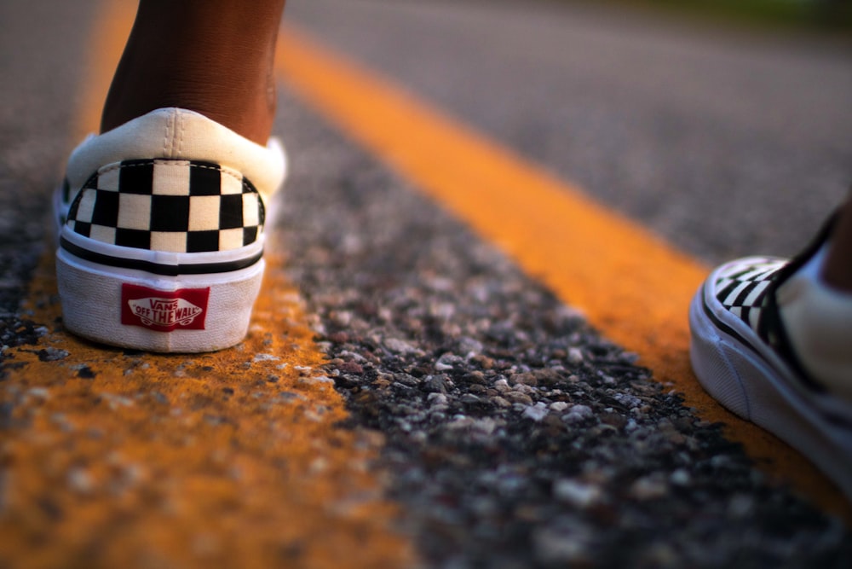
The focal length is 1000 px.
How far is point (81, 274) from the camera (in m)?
0.36
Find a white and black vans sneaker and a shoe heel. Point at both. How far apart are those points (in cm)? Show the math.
White and black vans sneaker: pixel (164, 233), depth ≈ 35.4 cm
Shoe heel: pixel (157, 306), depth ≈ 35.7 cm
Offset across the image ≈ 2.6 cm
Depth offset = 35.7 − 35.4 = 0.3 cm
Distance = √(offset across the image² + depth offset²) = √(2.6² + 0.3²) = 2.6 cm
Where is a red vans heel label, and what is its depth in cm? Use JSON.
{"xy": [164, 308], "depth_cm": 35.7}
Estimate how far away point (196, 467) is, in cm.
30.4
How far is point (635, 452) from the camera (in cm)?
33.4
